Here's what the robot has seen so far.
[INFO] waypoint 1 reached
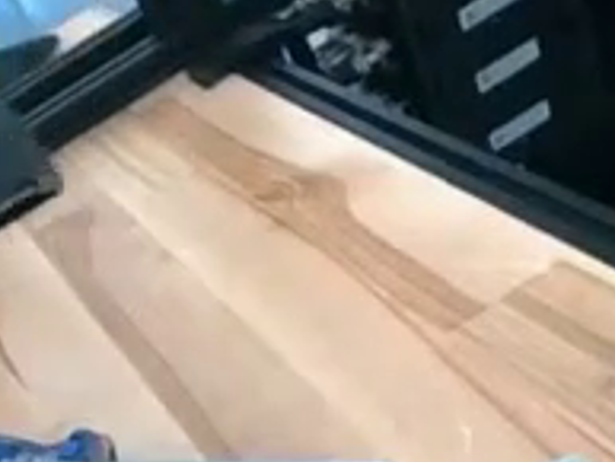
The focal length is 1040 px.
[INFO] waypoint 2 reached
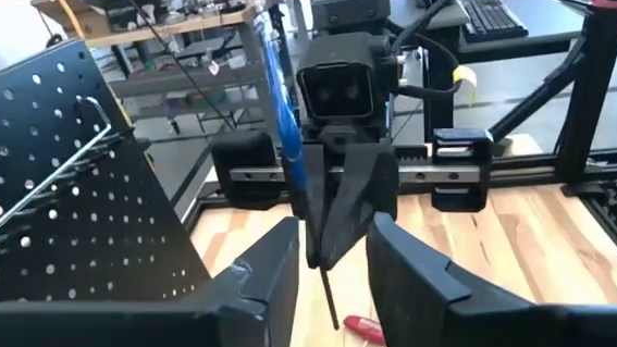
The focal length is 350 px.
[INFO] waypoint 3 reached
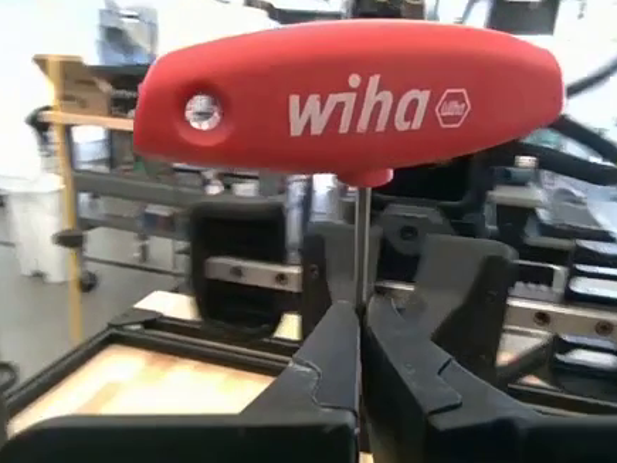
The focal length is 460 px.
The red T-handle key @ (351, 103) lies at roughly 83 millimeters from the camera.
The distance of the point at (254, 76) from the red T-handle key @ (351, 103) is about 18 millimeters.
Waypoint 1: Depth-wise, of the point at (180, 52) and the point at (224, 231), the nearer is the point at (224, 231).
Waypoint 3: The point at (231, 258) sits 201 millimeters from the camera.
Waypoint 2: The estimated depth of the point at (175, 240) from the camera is 374 millimeters.
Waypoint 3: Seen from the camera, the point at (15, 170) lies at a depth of 2565 millimeters.
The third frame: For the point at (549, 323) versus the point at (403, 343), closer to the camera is the point at (403, 343).
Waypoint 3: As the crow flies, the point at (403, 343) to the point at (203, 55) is 60 millimeters.
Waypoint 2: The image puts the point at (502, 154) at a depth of 732 millimeters.
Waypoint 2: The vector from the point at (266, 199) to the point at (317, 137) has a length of 67 millimeters.
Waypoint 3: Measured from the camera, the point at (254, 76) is 78 millimeters away.
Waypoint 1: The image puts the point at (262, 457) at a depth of 331 millimeters.
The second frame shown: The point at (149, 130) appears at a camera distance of 3409 millimeters.
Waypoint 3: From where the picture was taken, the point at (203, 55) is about 78 millimeters away.
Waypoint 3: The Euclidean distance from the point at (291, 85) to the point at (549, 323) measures 145 millimeters.
